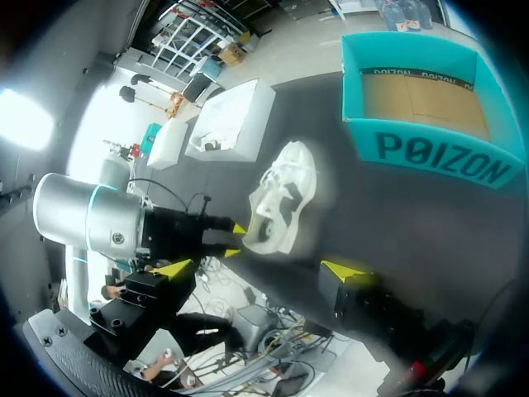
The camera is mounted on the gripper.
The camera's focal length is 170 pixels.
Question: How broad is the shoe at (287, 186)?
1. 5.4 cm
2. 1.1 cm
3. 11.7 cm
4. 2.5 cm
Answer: 3

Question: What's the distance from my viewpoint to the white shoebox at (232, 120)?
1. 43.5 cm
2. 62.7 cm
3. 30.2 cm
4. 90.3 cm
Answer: 2

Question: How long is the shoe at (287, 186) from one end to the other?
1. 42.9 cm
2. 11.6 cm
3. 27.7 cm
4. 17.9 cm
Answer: 3

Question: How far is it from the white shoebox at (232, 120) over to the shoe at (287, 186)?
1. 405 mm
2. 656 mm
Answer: 1

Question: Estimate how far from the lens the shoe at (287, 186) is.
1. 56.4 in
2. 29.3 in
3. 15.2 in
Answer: 3

